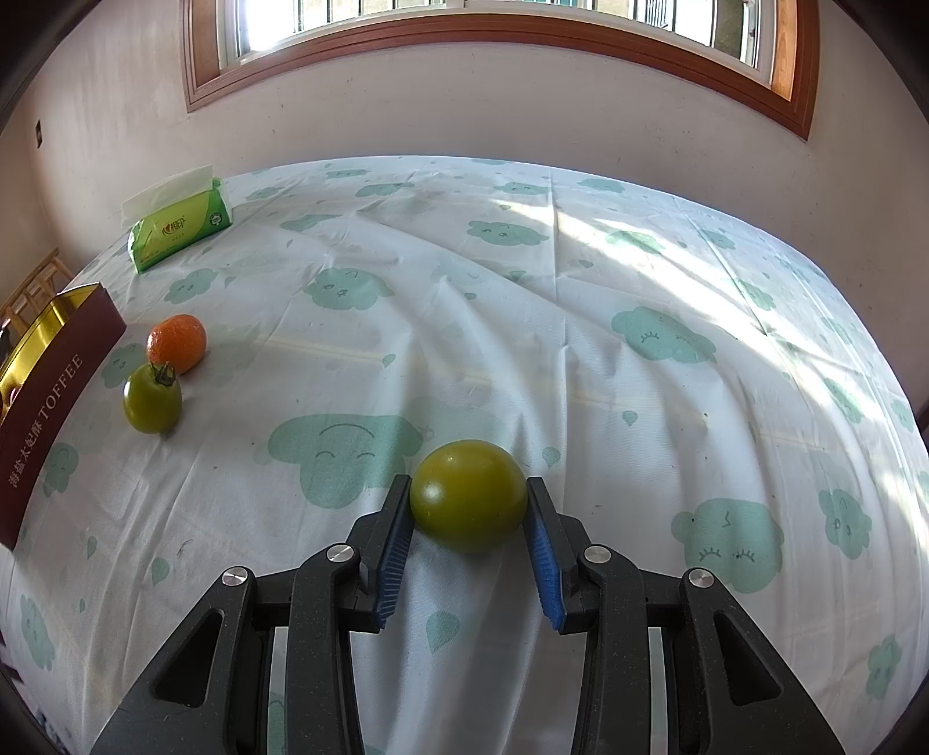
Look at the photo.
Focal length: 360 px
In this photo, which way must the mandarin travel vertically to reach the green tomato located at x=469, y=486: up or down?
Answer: down
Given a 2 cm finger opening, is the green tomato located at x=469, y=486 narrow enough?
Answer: no
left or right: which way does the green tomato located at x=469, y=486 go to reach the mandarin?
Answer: left
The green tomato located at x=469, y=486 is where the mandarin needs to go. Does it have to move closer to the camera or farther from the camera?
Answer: closer
